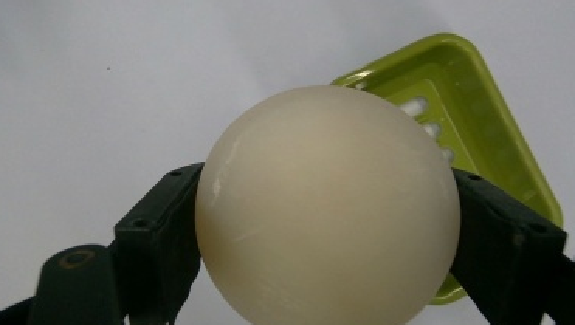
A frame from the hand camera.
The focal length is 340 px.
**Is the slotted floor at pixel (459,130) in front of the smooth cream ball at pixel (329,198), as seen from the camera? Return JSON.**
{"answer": false}

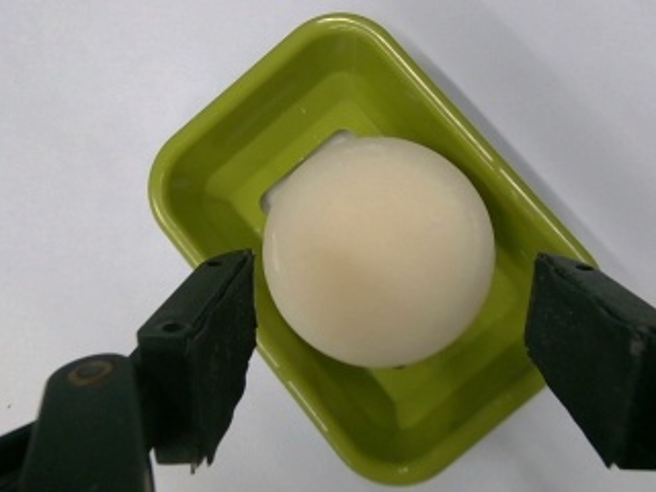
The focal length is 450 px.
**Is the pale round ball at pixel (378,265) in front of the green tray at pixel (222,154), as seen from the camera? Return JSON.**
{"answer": true}

